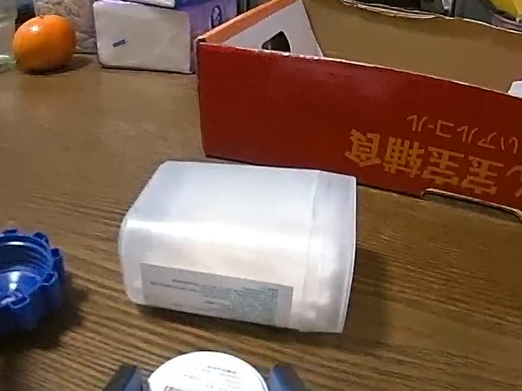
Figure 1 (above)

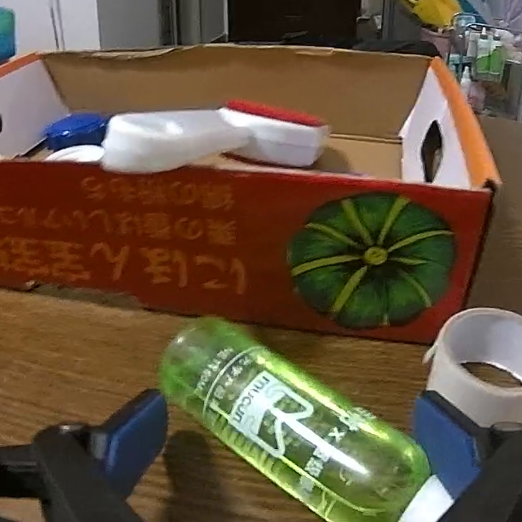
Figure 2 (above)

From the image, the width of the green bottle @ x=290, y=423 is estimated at 3.1cm.
